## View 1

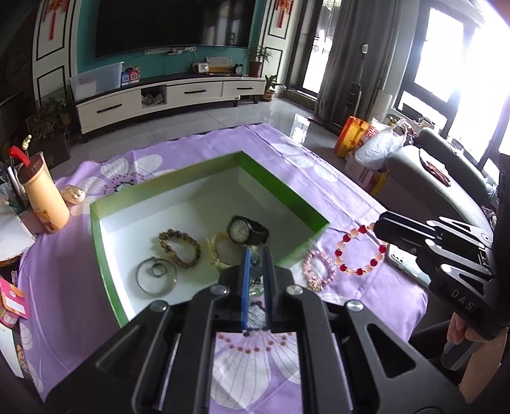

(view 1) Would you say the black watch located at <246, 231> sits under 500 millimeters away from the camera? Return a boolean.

true

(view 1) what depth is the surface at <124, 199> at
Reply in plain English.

I'd estimate 243 millimeters.

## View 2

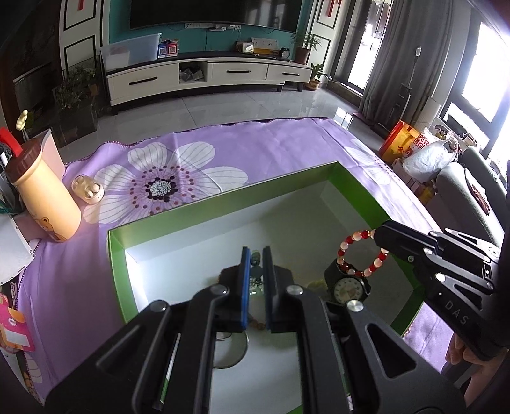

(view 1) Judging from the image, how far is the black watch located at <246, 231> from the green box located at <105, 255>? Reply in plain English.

They're about 192 millimeters apart.

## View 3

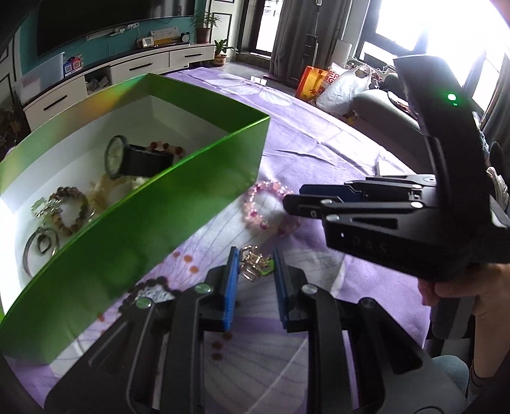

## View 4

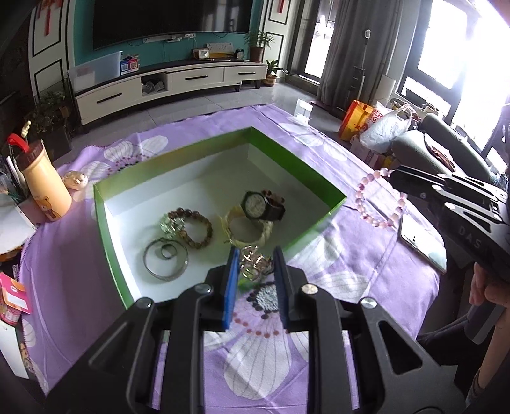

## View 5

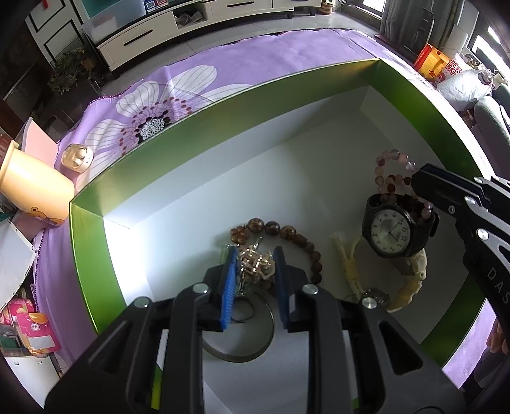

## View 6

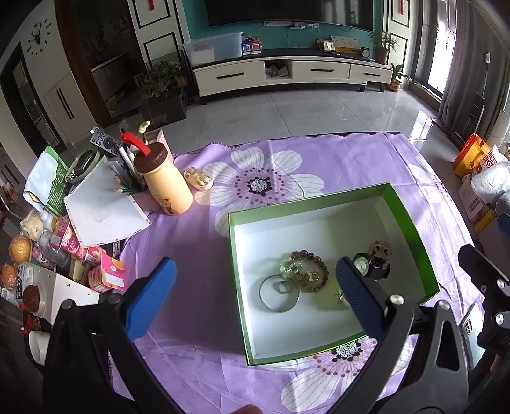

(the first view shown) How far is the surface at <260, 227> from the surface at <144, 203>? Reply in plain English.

186 millimeters

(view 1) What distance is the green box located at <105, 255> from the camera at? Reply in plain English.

Estimated at 193 millimeters.

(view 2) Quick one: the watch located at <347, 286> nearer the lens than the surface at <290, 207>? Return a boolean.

true

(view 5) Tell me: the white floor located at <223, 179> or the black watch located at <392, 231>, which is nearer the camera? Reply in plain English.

the black watch

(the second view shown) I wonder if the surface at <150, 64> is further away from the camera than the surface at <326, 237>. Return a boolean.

true

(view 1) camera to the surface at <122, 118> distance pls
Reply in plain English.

It's roughly 1313 millimeters from the lens.

